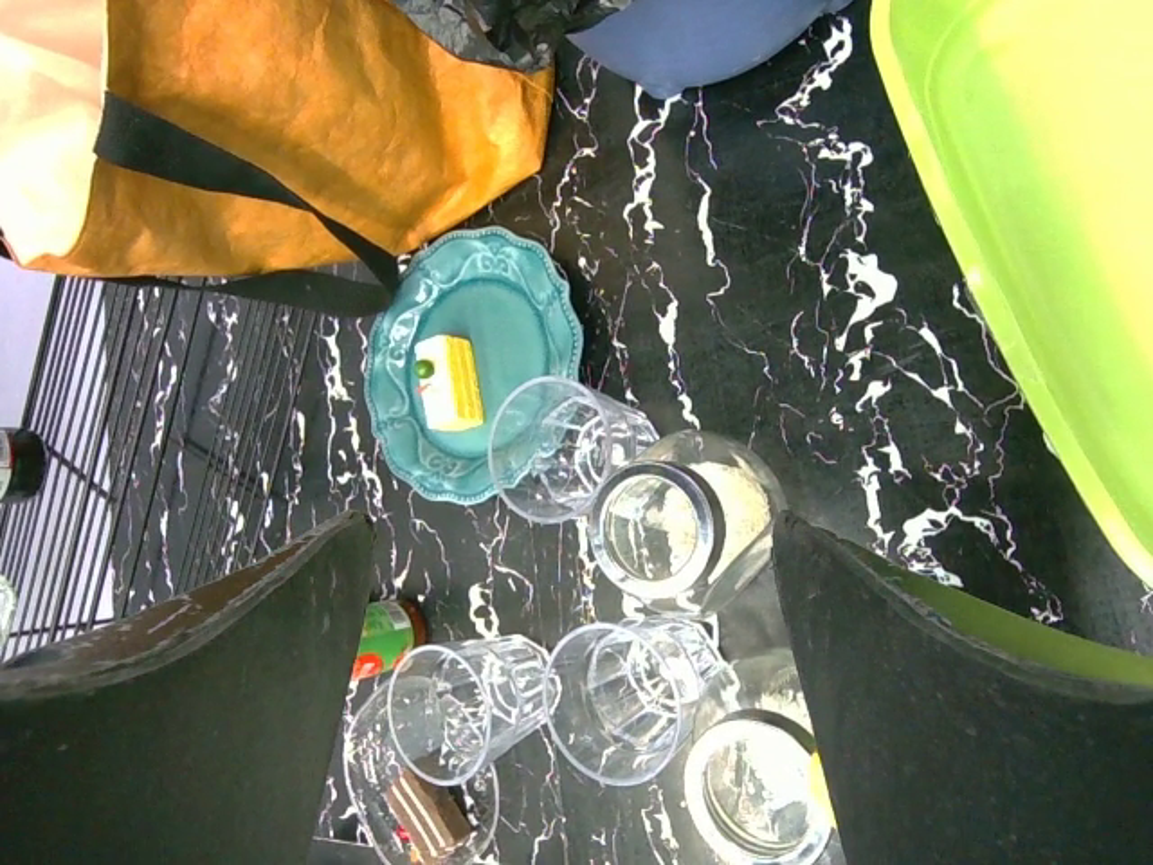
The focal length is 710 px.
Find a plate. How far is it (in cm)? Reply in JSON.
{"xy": [487, 287], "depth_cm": 53.3}
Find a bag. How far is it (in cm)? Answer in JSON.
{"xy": [310, 130], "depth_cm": 43.4}
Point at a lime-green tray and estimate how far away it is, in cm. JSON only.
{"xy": [1022, 98], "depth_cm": 36.4}
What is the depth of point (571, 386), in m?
0.397
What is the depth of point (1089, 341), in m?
0.343
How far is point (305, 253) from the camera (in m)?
0.531
